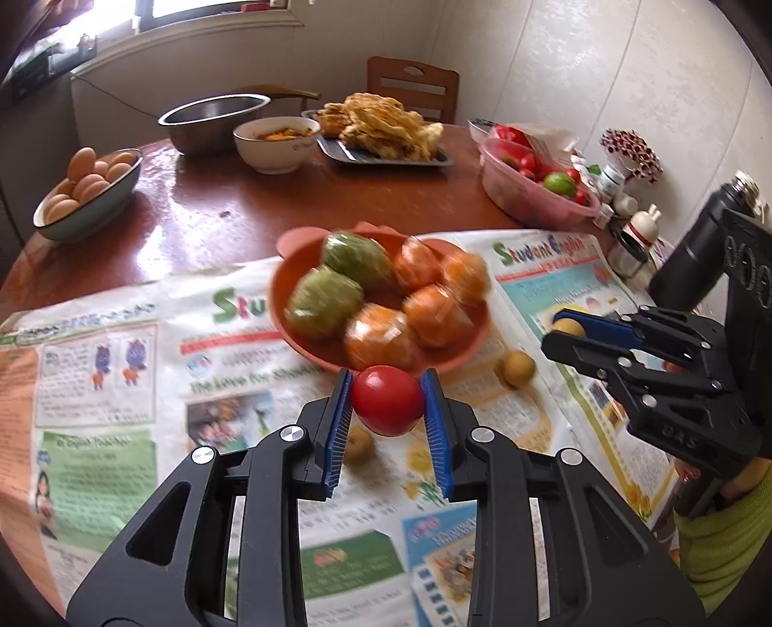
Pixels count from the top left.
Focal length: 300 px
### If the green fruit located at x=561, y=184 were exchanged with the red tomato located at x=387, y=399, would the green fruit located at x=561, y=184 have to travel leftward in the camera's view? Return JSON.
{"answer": "yes"}

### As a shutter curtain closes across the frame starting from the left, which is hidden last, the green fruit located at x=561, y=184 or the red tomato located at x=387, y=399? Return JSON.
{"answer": "the green fruit"}

